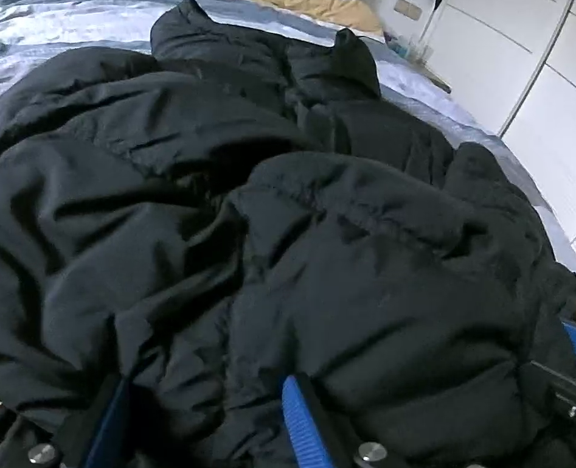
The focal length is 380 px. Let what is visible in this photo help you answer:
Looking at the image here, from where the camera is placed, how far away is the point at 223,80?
31.0 centimetres

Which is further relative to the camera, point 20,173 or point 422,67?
point 422,67

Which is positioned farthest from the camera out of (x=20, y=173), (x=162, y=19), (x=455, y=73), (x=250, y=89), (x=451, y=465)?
(x=455, y=73)

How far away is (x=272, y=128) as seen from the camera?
17.3 centimetres

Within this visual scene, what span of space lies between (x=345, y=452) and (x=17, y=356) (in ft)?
0.317

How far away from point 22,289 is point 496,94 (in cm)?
184.8

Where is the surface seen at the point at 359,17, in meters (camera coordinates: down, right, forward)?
(-0.835, 0.314, 1.260)

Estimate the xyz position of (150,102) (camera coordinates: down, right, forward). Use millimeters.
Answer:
(-63, -60, 158)

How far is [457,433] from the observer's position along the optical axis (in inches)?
3.99

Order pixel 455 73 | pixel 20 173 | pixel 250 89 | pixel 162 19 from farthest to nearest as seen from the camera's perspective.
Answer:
pixel 455 73, pixel 162 19, pixel 250 89, pixel 20 173

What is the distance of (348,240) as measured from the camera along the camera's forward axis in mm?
134

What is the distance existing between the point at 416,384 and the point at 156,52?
16.73 inches

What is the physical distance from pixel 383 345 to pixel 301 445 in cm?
4.1

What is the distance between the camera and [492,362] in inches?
4.60

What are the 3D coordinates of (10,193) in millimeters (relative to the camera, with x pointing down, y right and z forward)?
(-19, -105, 114)

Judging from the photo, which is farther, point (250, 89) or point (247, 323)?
point (250, 89)

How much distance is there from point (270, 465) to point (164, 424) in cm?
3.5

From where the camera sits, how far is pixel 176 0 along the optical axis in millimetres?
788

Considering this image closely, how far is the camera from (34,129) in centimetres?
14.3

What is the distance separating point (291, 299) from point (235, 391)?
3.4 centimetres

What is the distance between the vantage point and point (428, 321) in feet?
0.379

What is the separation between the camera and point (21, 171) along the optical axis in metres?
0.122

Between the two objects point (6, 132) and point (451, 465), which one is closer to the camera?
point (451, 465)
